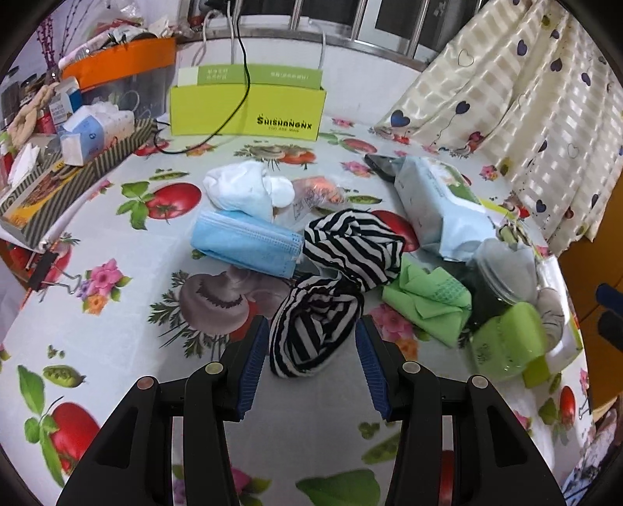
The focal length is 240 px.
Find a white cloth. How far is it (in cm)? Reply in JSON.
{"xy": [243, 187], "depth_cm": 17.6}
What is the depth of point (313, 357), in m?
0.134
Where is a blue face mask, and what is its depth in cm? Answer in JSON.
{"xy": [241, 239], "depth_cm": 17.0}
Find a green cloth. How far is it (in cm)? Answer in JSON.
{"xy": [433, 301], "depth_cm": 17.6}
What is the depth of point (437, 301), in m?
0.175
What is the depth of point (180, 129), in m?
0.333
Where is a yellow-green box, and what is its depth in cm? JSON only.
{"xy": [277, 111], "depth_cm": 33.8}
